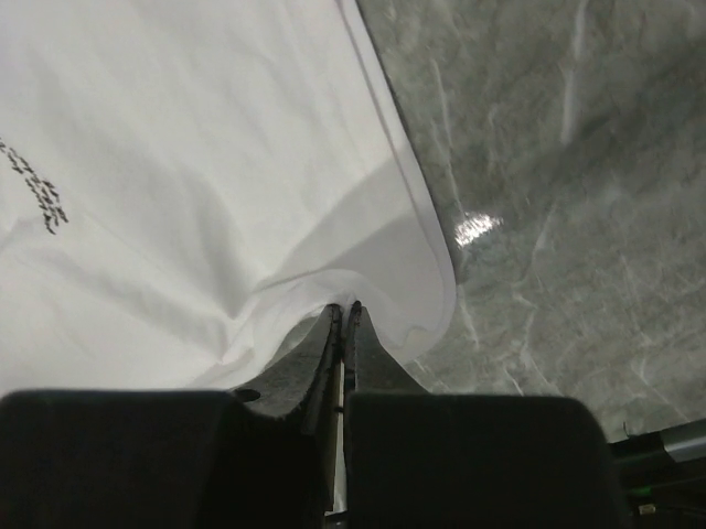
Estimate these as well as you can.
what depth is the cloth seen at (199, 187) at
about 22.8 centimetres
Is the spot at (549, 473) nearer the camera than the spot at (361, 233), or is it the reverse?
the spot at (549, 473)
How far does the spot at (344, 56) lie from the point of view of this shot?
about 17.2 centimetres
Find which of the spot at (199, 183) and the spot at (91, 293) lies farther from the camera.
the spot at (91, 293)
Please verify whether the lens is less than 30 centimetres from the spot at (634, 475).
yes
What's the camera depth reading for the spot at (682, 468)?
about 20.3 centimetres
What's the as-the-crow-flies distance from the cloth seen at (199, 187) to the spot at (634, 475)?
about 26.7 centimetres
